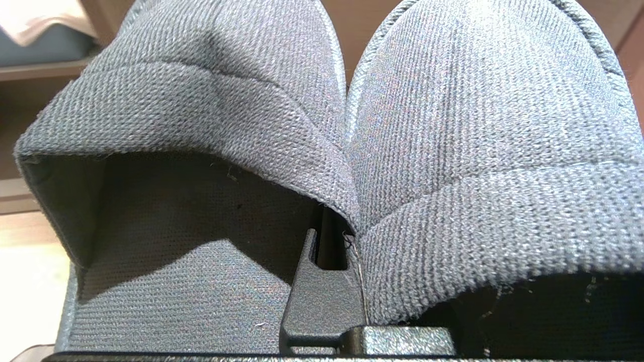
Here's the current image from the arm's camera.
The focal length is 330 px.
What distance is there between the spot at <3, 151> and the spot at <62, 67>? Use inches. About 24.3 in
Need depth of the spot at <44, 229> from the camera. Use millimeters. About 915 mm
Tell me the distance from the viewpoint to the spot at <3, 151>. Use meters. About 1.036 m
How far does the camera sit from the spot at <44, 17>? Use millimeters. About 641 mm
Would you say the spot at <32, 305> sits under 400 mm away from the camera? No
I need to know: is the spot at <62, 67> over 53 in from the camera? No
